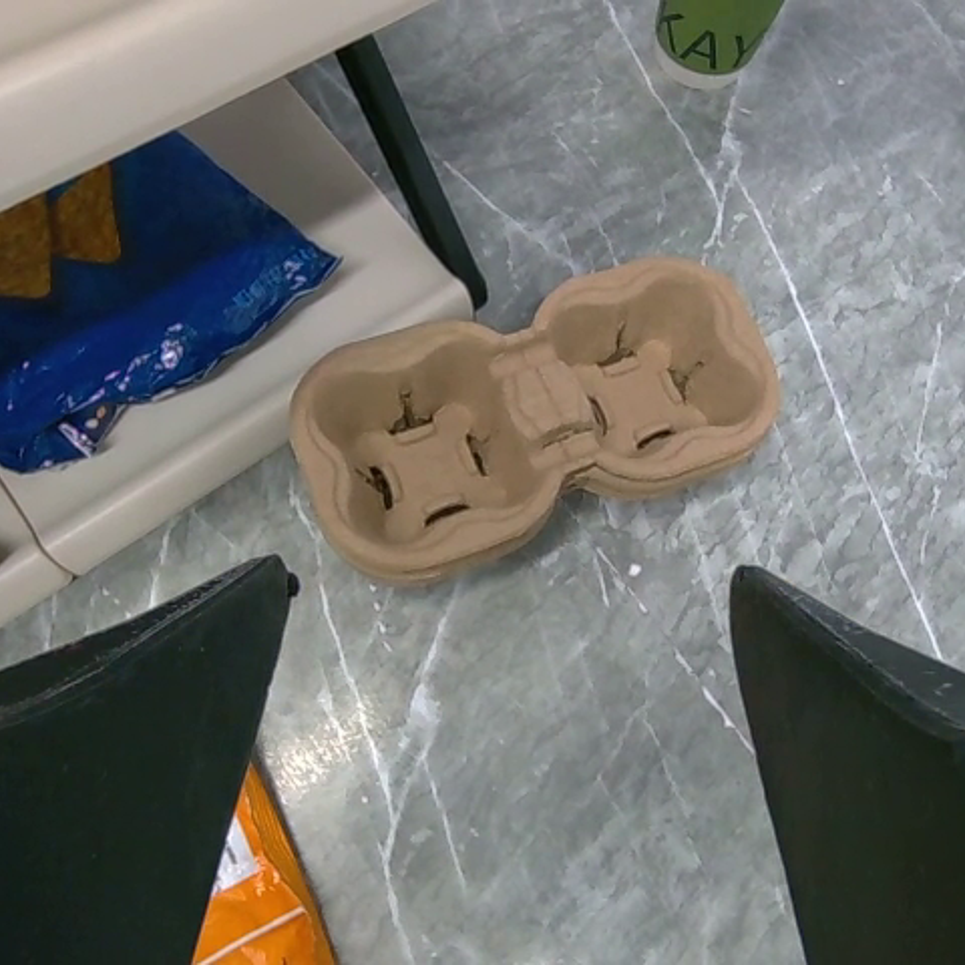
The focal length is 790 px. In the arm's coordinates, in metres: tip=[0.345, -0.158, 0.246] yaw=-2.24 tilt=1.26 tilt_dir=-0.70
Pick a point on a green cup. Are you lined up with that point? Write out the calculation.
Green cup: at (710, 39)
Where the gripper would land if it went straight down: (471, 710)
Offset right in the image ~ 0.125 m
Offset up in the image ~ 0.383 m
Image right, in the arm's axes = (cos(yaw), sin(yaw)) = (cos(-2.24), sin(-2.24)) = (-0.620, -0.784)
Image up, in the arm's axes = (-sin(yaw), cos(yaw)) = (0.784, -0.620)
Move = offset right * image right + offset up * image up = 0.125 * (-0.620, -0.784) + 0.383 * (0.784, -0.620) = (0.223, -0.335) m
Goal = tip + move = (0.345, -0.158) + (0.223, -0.335) = (0.568, -0.493) m
Length of the move = sqrt(0.223**2 + (-0.335)**2) = 0.402 m
Lined up (within 0.02 m)? 0.402 >= 0.02, so no
